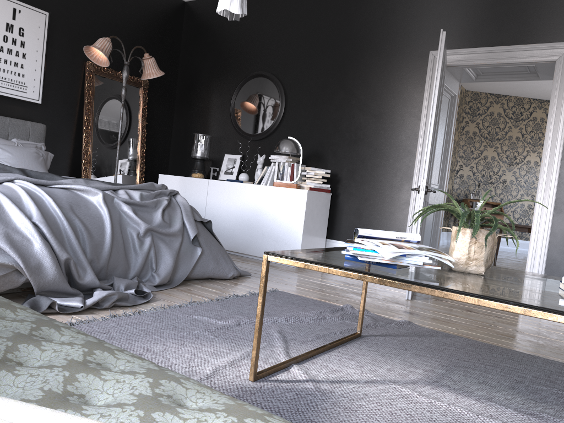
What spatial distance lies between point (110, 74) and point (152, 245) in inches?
146

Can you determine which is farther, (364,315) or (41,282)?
(364,315)

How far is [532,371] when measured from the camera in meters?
2.67

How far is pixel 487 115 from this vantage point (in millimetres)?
12273

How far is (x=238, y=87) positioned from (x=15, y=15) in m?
2.72

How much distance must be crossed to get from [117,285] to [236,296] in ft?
2.84

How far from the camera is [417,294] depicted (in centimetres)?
467

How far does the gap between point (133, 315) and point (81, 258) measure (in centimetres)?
56

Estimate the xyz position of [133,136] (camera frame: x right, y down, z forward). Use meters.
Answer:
(-2.07, -1.18, 6.81)

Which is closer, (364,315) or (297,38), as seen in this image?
(364,315)

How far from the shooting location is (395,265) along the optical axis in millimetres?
1946

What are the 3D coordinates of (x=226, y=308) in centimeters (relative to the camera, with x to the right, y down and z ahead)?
(-37, 59, 327)

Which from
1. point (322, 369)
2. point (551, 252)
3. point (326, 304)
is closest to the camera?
point (322, 369)

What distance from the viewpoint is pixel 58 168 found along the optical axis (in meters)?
6.05

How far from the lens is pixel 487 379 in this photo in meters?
2.46

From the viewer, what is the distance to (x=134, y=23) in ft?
22.0

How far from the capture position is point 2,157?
190 inches

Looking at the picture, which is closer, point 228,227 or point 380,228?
point 380,228

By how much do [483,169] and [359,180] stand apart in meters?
7.86

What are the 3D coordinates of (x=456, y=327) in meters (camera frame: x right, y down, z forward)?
(1.26, 0.77, 3.53)

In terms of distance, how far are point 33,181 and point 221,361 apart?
203 centimetres

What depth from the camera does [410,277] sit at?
5.82 ft

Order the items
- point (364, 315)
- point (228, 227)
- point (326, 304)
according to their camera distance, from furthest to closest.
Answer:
point (228, 227) > point (326, 304) > point (364, 315)
